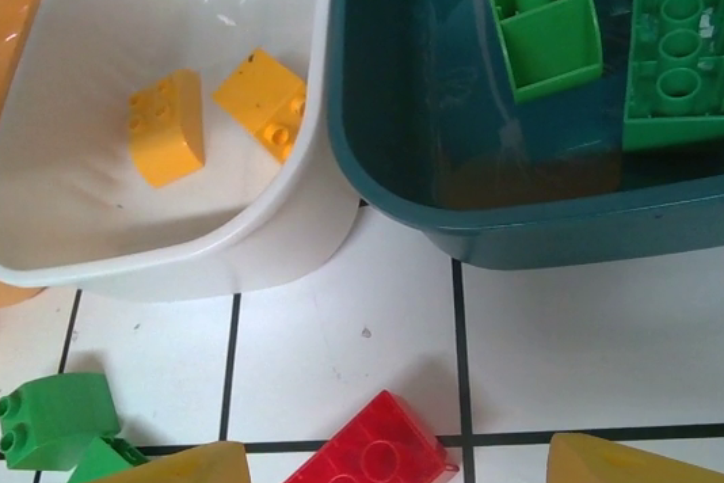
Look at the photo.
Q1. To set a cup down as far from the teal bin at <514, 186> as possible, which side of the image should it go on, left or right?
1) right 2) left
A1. 2)

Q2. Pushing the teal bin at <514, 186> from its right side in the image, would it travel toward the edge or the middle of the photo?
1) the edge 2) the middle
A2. 2)

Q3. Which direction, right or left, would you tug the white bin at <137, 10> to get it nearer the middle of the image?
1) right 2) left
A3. 1)

